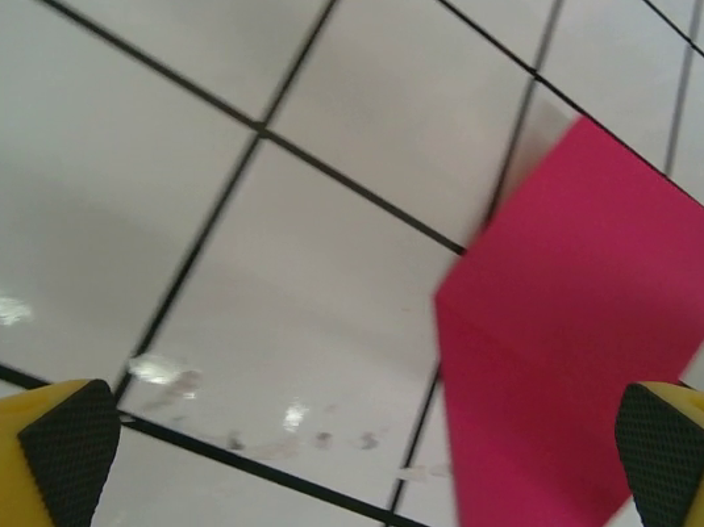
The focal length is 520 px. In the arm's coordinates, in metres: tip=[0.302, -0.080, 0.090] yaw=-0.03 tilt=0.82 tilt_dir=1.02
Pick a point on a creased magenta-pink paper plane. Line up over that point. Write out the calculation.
Creased magenta-pink paper plane: at (600, 277)
Where the gripper would land: (244, 374)
Gap right in the picture ≈ 0.133 m
Gap up in the picture ≈ 0.034 m
Picture right, in the arm's axes = (cos(yaw), sin(yaw)) = (cos(-0.03), sin(-0.03)) = (1.000, -0.030)
Picture up, in the arm's axes = (-sin(yaw), cos(yaw)) = (0.030, 1.000)
Move = gap right × picture right + gap up × picture up = 0.133 × (1.000, -0.030) + 0.034 × (0.030, 1.000) = (0.134, 0.030) m
New position = tip + move = (0.302, -0.080) + (0.134, 0.030) = (0.436, -0.050) m
Length of the move = √(0.134² + 0.030²) = 0.137 m
Lined up before moving (within 0.02 m)? 0.137 ≥ 0.02, so no
